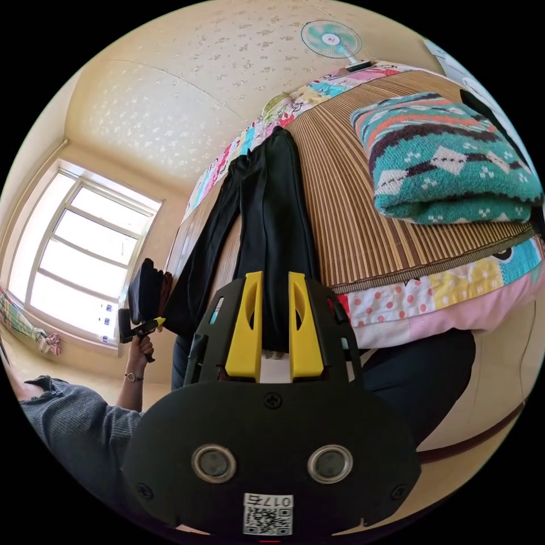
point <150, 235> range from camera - 1591 millimeters
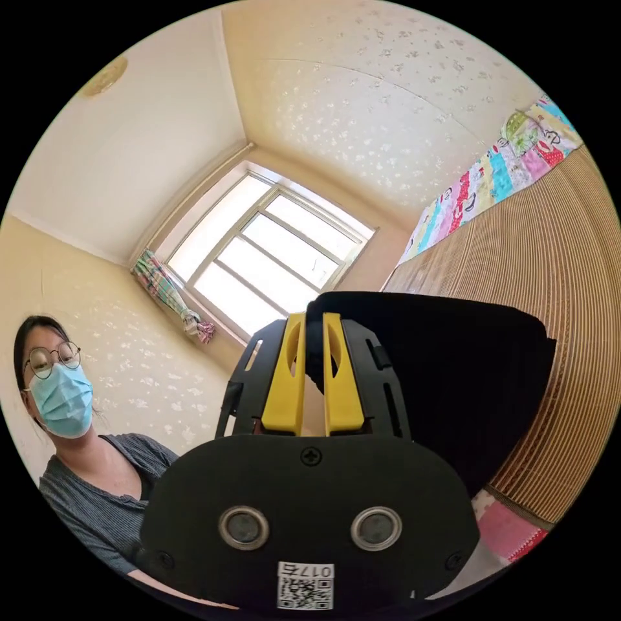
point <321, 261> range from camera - 2121 millimeters
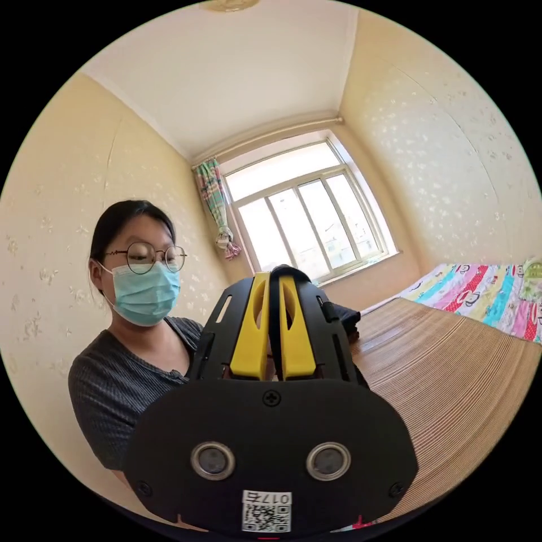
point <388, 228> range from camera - 1751 millimeters
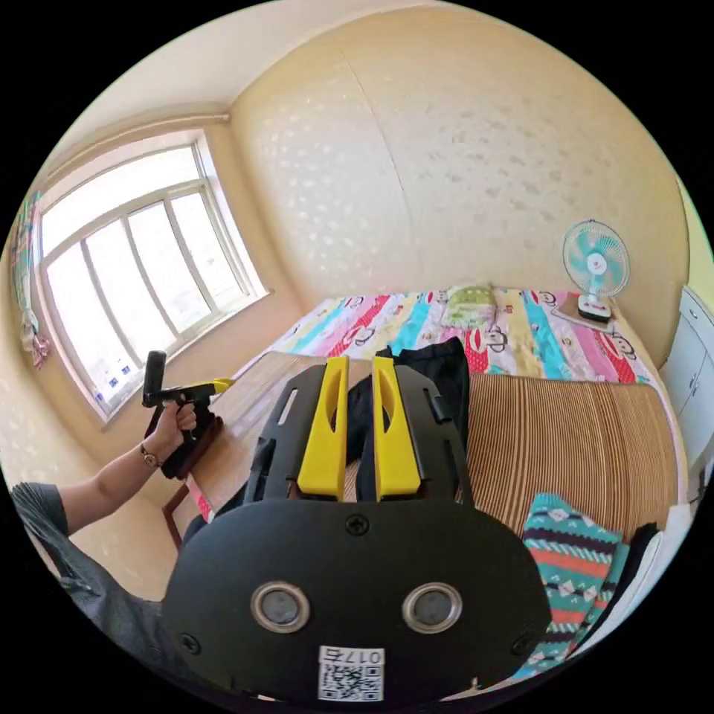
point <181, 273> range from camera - 1394 millimeters
